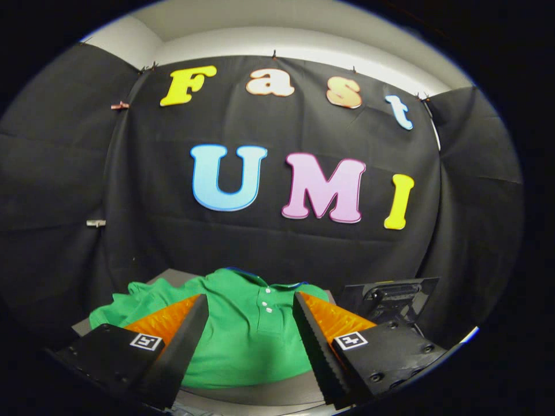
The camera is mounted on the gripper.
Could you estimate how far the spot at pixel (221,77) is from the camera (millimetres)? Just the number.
710
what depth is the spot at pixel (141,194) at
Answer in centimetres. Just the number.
72.3
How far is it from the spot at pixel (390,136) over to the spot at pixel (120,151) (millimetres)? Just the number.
1427
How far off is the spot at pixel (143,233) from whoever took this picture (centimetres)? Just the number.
73.6
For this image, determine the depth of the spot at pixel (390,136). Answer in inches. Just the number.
31.1
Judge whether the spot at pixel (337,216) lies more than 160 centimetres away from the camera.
No.
